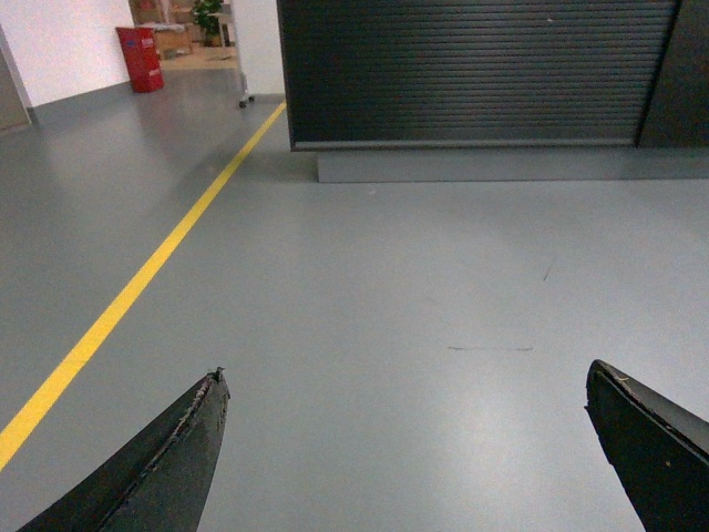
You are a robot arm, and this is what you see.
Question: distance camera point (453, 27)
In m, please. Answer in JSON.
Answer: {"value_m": 1.585}

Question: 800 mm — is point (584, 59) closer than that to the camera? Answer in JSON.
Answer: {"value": false}

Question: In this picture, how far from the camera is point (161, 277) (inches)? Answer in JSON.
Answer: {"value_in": 49.6}

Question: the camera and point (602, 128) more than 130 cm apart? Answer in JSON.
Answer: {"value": true}

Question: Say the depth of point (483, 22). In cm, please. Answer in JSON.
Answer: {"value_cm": 157.7}

